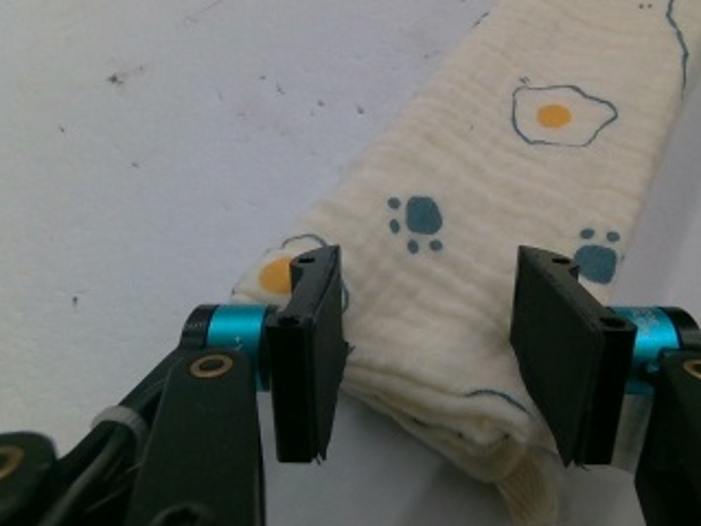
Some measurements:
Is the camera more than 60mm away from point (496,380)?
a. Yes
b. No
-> a
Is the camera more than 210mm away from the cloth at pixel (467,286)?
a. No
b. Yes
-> a
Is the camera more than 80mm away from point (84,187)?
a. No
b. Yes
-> b
